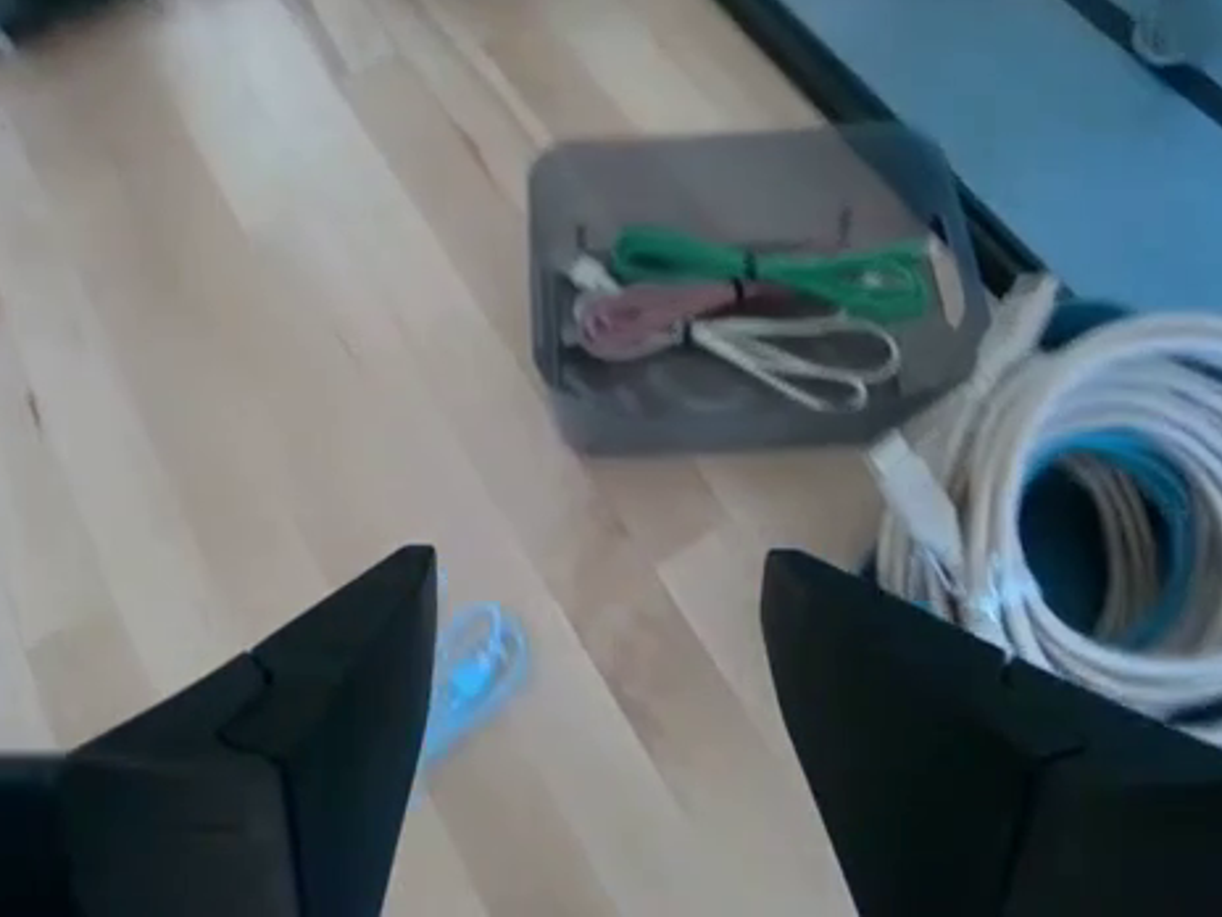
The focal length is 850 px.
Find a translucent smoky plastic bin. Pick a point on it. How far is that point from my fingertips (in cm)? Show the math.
Where the fingertips would meet: at (612, 582), depth: about 10.9 cm
Translucent smoky plastic bin: at (833, 191), depth: about 46.7 cm
Forward = object depth - fingertip depth = 46.7 - 10.9 = 35.8 cm
Right of the fingertips: about 15.7 cm
Down from the fingertips: about -15.4 cm
Distance = sqrt(forward^2 + right^2 + down^2) = sqrt(35.8^2 + 15.7^2 + (-15.4)^2) = 42.0 cm
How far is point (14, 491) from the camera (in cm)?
44.3
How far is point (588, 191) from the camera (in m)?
0.497
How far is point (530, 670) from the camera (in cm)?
39.4
